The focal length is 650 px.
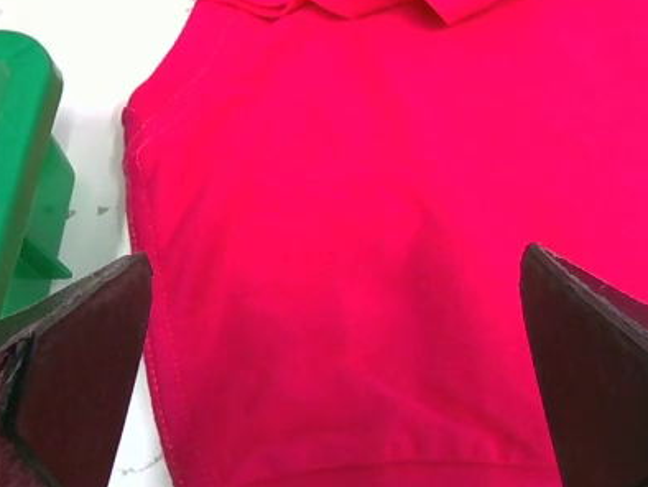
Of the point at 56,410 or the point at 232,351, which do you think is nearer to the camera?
the point at 56,410

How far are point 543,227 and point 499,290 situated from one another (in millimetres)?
30

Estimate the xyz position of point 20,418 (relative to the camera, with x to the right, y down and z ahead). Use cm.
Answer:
(-4.2, 2.4, 9.2)

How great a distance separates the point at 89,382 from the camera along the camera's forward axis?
115mm

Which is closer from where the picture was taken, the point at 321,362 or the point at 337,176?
the point at 321,362

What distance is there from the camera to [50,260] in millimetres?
210

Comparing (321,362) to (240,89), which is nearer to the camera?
(321,362)

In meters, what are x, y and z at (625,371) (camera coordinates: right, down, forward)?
(0.045, 0.019, 0.096)

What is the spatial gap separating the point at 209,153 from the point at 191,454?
10.6 centimetres

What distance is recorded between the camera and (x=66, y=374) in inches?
4.17

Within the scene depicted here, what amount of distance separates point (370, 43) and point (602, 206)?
0.364ft

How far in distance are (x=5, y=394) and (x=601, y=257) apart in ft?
0.621

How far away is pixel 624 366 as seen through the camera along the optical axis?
0.097 m

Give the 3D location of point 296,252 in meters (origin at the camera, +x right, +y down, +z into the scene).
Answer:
(-0.009, 0.003, 0.224)

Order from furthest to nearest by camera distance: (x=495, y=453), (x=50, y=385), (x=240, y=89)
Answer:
(x=240, y=89)
(x=495, y=453)
(x=50, y=385)

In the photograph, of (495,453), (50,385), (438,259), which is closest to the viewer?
(50,385)

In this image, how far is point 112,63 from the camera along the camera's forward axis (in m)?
0.271

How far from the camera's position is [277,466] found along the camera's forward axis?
0.640ft

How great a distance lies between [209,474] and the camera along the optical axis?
0.644 feet

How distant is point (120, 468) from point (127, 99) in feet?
0.465

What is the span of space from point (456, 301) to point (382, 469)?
5.7cm

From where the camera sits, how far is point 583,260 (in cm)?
21.8

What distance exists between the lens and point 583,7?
0.866 feet
